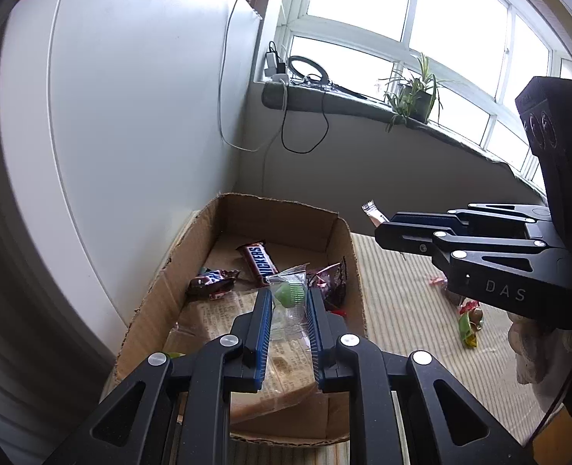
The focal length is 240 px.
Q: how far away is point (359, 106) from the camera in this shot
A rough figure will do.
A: approx. 60 centimeters
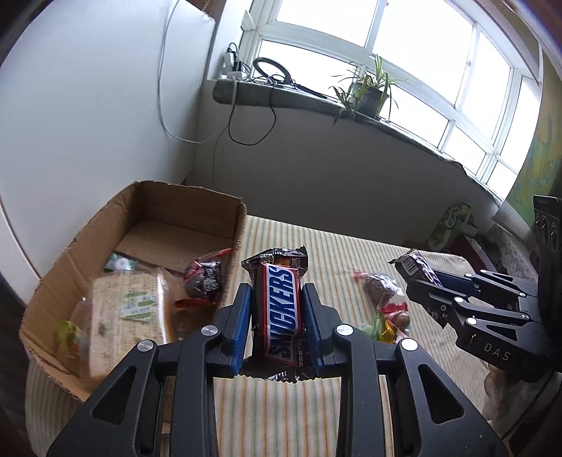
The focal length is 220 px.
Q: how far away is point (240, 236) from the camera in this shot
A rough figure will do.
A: approx. 22 centimeters
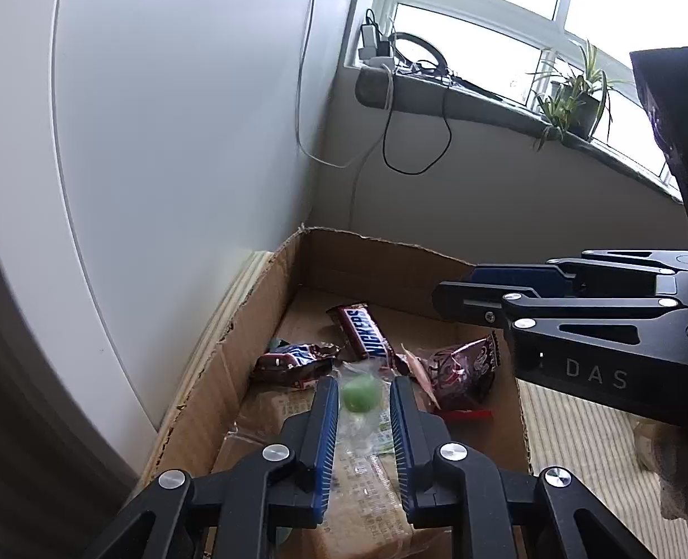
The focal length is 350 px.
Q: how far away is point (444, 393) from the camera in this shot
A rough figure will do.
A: approx. 20 centimeters
